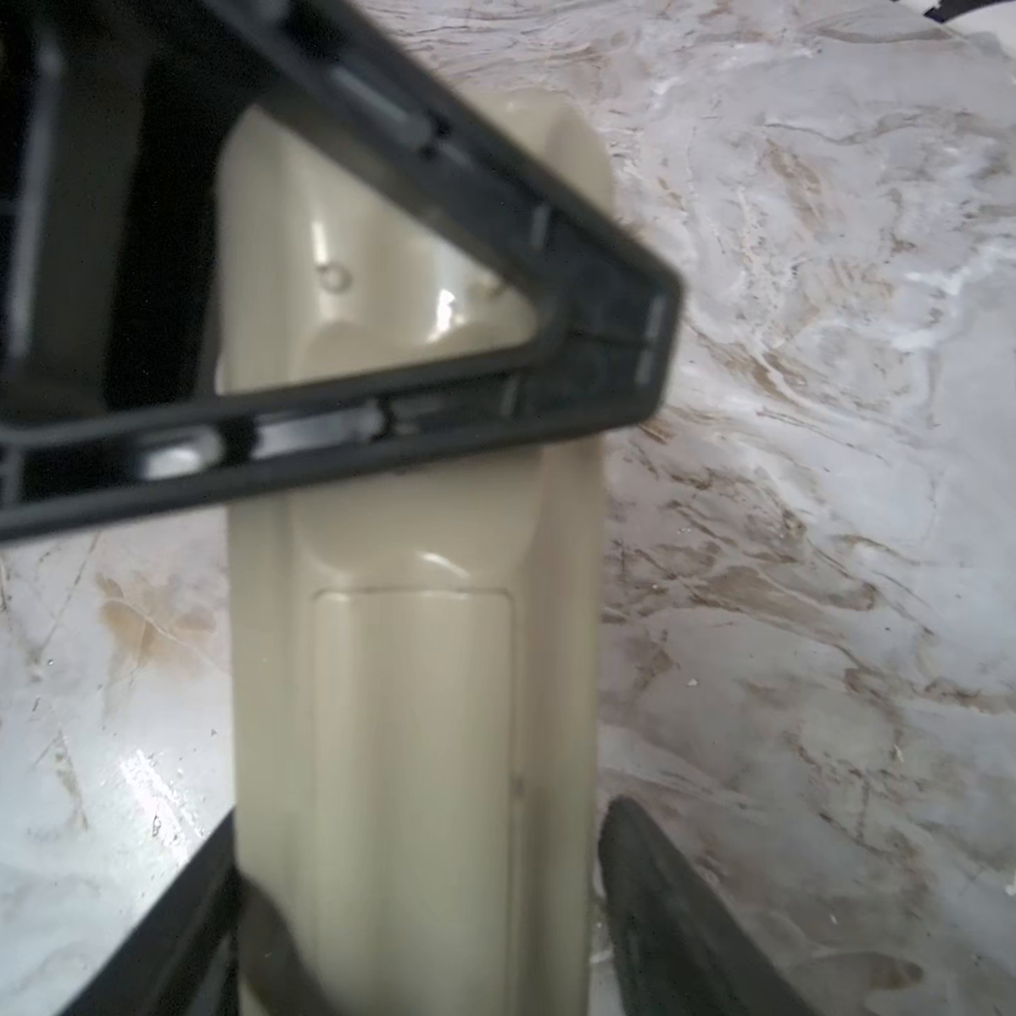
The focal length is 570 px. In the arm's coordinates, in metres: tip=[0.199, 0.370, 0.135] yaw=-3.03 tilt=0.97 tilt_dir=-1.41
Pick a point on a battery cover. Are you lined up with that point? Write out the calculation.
Battery cover: at (416, 773)
Going straight down, the gripper lands at: (428, 829)
Error right in the image ≈ 0.001 m
Error up in the image ≈ 0.005 m
Image right, in the arm's axes = (cos(yaw), sin(yaw)) = (cos(-3.03), sin(-3.03)) = (-0.994, -0.111)
Image up, in the arm's axes = (-sin(yaw), cos(yaw)) = (0.111, -0.994)
Move = error right * image right + error up * image up = 0.001 * (-0.994, -0.111) + 0.005 * (0.111, -0.994) = (0.000, -0.005) m
New position = tip + move = (0.199, 0.370) + (0.000, -0.005) = (0.199, 0.365) m
Distance to move = sqrt(0.000^2 + (-0.005)^2) = 0.005 m
Lined up (within 0.02 m)? 0.005 < 0.02, so yes
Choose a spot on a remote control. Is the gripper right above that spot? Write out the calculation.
Remote control: at (408, 672)
Going straight down, the gripper lands at: (428, 829)
Error right in the image ≈ 0.001 m
Error up in the image ≈ 0.014 m
Image right, in the arm's axes = (cos(yaw), sin(yaw)) = (cos(-3.03), sin(-3.03)) = (-0.994, -0.111)
Image up, in the arm's axes = (-sin(yaw), cos(yaw)) = (0.111, -0.994)
Move = error right * image right + error up * image up = 0.001 * (-0.994, -0.111) + 0.014 * (0.111, -0.994) = (0.001, -0.014) m
New position = tip + move = (0.199, 0.370) + (0.001, -0.014) = (0.200, 0.356) m
Distance to move = sqrt(0.001^2 + (-0.014)^2) = 0.014 m
Lined up (within 0.02 m)? 0.014 < 0.02, so yes
